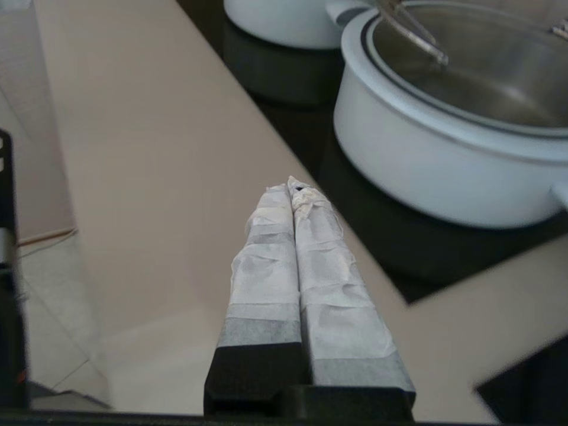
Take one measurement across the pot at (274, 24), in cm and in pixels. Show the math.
Physical size ~ 18.7 cm
Endpoints: (235, 24), (335, 24)
Apparent size = 335 - 235 = 100 px
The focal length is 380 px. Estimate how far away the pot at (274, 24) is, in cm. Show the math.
Distance = focal length * physical size / apparent size = 380 * 18.7 / 100 = 71.1 cm
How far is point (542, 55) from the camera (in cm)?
52.3
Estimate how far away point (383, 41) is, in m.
0.517
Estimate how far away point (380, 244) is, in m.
0.400
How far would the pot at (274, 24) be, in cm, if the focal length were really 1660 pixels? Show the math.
Distance = focal length * physical size / apparent size = 1660 * 18.7 / 100 = 310.4 cm
